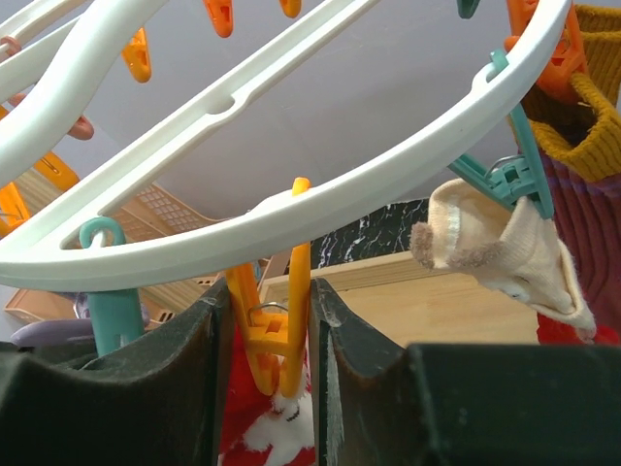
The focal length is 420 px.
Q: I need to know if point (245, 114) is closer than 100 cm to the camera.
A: yep
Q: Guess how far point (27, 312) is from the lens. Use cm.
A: 68.6 cm
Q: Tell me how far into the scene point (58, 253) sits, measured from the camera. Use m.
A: 0.115 m
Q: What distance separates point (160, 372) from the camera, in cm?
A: 6.4 cm
